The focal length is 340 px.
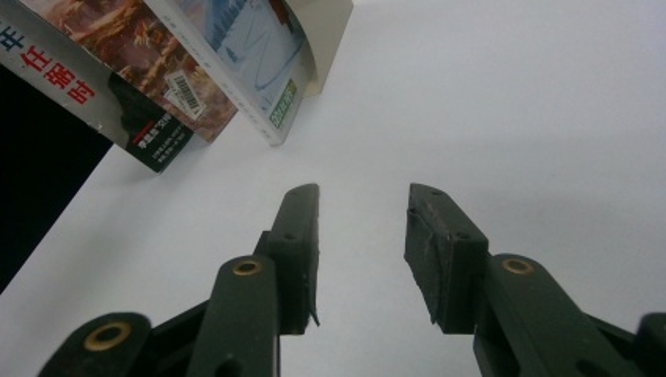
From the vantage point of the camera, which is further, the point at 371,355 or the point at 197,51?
the point at 197,51

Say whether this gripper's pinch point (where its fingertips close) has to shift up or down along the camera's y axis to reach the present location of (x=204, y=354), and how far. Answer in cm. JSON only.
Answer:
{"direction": "down", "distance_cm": 1.7}

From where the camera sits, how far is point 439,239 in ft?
0.258

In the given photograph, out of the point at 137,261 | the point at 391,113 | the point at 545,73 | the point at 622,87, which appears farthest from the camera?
the point at 137,261

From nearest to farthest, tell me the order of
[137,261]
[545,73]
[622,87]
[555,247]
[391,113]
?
[555,247]
[622,87]
[545,73]
[391,113]
[137,261]

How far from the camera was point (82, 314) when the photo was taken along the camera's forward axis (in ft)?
0.973

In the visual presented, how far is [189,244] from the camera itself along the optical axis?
0.914ft

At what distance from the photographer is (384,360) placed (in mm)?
161

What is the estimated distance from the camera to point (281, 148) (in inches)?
11.36

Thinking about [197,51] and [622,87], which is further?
[197,51]

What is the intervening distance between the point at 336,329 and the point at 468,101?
0.532 ft

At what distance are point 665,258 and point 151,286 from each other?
31.3 centimetres

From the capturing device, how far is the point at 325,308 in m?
0.190

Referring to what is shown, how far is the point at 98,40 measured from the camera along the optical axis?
290 mm

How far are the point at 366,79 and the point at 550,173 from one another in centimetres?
16.3

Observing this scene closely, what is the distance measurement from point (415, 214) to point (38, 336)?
1.264 feet

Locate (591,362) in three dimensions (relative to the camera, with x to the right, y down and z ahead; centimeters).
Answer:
(3.6, 2.4, 4.7)

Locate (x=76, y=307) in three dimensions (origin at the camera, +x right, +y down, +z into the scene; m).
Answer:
(-0.234, 0.108, 0.309)

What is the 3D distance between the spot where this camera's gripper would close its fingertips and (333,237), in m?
0.104

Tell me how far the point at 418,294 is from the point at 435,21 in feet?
0.745

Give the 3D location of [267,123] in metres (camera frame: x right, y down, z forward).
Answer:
(-0.052, -0.053, 0.274)

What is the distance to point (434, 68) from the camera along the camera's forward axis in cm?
25.3

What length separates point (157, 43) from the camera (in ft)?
1.039

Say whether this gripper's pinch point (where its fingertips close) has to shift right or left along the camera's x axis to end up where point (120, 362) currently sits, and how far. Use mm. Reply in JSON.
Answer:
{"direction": "left", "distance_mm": 39}

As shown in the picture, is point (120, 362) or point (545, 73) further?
point (545, 73)

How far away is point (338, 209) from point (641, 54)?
18.8cm

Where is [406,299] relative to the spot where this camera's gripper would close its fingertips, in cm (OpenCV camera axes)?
(2.8, 4.9, 5.9)
